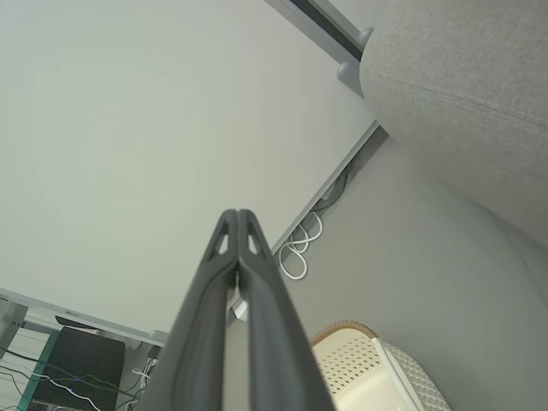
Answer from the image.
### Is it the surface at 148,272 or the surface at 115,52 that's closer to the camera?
The surface at 115,52

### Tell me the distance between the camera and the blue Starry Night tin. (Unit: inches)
No blue Starry Night tin in view, so I can't say.

